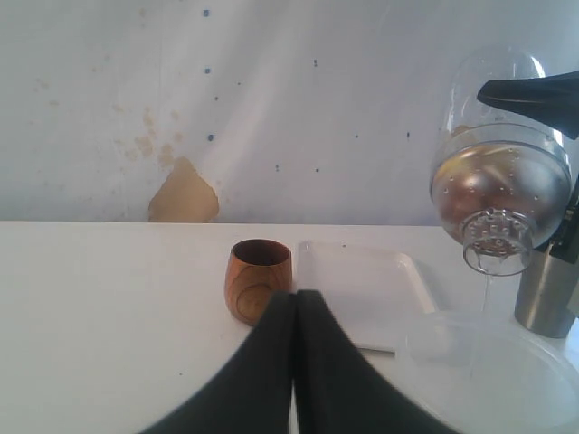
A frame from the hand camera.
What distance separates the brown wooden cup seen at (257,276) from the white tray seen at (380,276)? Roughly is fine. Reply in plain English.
~19 cm
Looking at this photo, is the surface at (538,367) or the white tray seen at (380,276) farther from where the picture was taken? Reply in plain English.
The white tray seen at (380,276) lies farther out.
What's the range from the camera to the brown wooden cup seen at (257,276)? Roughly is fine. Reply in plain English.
Its depth is about 39 cm.
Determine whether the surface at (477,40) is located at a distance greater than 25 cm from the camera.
Yes.
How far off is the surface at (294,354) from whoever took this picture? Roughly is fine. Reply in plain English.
9 cm, roughly.
